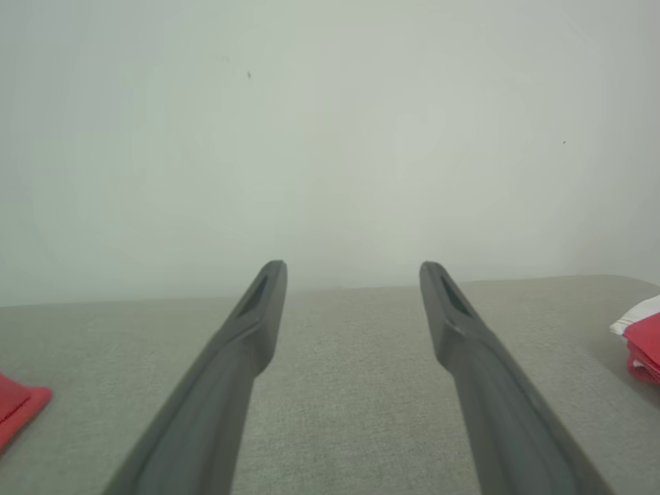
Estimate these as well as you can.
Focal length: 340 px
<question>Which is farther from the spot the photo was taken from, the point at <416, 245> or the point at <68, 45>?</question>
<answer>My answer is the point at <416, 245>.</answer>
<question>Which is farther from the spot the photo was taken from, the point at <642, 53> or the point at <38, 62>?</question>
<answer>My answer is the point at <642, 53>.</answer>
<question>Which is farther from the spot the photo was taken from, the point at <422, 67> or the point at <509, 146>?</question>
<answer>My answer is the point at <509, 146>.</answer>
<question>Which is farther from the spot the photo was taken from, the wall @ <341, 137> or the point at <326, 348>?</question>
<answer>My answer is the wall @ <341, 137>.</answer>
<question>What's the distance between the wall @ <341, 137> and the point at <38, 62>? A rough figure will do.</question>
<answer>391 mm</answer>
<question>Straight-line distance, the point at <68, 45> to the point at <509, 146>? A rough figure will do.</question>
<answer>They're about 660 mm apart.</answer>
